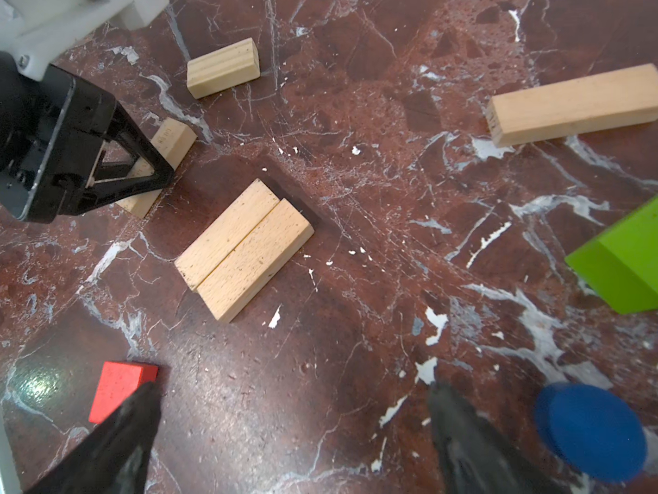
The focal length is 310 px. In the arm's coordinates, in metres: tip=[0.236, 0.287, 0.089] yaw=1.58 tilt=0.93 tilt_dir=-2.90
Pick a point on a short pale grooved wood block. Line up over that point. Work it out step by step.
Short pale grooved wood block: pixel (222, 68)
Going straight down, the gripper lands at: (332, 386)
Offset right in the picture: about -0.073 m
Offset up in the picture: about 0.217 m
Picture right, in the arm's axes = (cos(yaw), sin(yaw)) = (cos(1.58), sin(1.58)) = (-0.009, 1.000)
Picture up, in the arm's axes = (-sin(yaw), cos(yaw)) = (-1.000, -0.009)
Move = offset right * picture right + offset up * picture up = -0.073 * (-0.009, 1.000) + 0.217 * (-1.000, -0.009) = (-0.216, -0.075) m
New position = tip + move = (0.236, 0.287) + (-0.216, -0.075) = (0.020, 0.212) m
Length of the move = sqrt((-0.216)^2 + (-0.075)^2) = 0.229 m
Lined up to begin with (within 0.02 m)? 0.229 >= 0.02, so no
